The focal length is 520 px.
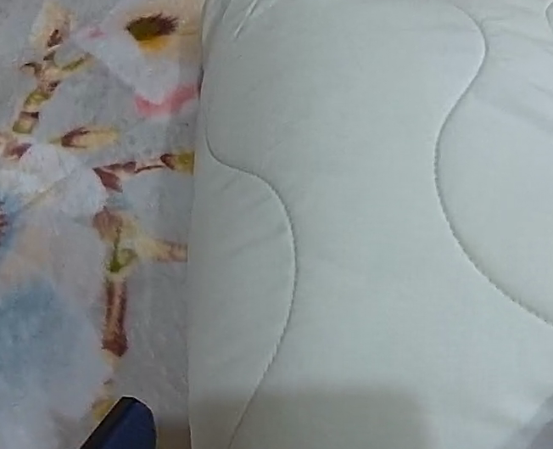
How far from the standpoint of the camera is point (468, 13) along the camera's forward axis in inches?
6.50

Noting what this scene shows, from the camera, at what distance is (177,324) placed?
0.215 meters

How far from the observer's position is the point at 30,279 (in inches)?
8.98

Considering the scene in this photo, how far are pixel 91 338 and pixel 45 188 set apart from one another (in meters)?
0.101

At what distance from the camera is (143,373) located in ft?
0.652

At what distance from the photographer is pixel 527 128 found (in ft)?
0.438

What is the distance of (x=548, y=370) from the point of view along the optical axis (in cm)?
10.2

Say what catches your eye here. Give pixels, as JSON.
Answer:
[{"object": "cream quilted comforter", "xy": [450, 244]}]

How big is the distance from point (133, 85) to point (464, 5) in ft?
0.669

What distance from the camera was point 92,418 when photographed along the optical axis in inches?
7.23

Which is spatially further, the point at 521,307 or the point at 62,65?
the point at 62,65

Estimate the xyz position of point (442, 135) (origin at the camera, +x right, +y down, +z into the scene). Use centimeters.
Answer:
(4.4, -2.4, 13.4)

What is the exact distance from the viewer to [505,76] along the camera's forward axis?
0.473ft

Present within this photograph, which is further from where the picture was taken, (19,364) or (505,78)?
(19,364)

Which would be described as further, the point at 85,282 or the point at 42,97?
the point at 42,97

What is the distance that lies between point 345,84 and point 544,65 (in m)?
0.067

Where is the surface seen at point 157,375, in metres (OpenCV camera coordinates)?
(-0.049, 0.059, 0.198)

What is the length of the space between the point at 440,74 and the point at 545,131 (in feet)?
0.117
